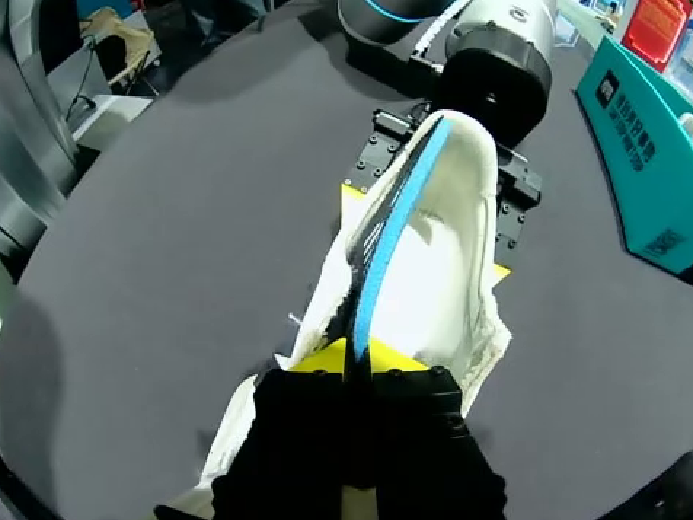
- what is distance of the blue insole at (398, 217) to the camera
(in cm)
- 11.1 cm.
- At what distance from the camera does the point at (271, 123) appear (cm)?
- 29.1 cm.
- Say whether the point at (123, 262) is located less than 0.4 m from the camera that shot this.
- Yes.
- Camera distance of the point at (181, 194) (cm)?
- 24.7 cm.
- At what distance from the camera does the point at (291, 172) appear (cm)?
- 26.2 cm.
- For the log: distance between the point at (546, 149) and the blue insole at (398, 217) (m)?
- 0.322 m.
